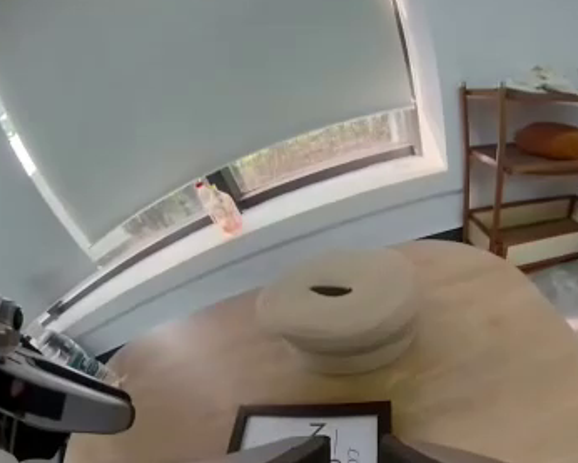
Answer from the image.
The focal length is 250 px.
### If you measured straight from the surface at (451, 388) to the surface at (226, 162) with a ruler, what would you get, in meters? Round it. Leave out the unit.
1.22

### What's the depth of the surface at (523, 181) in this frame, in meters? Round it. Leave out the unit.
0.96

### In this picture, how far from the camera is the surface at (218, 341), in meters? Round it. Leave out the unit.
0.47

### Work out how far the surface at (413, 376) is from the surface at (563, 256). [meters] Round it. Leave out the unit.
1.21

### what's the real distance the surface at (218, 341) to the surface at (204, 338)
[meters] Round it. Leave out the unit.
0.05

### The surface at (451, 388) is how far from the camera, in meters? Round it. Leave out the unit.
0.21

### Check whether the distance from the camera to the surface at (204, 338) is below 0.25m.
no

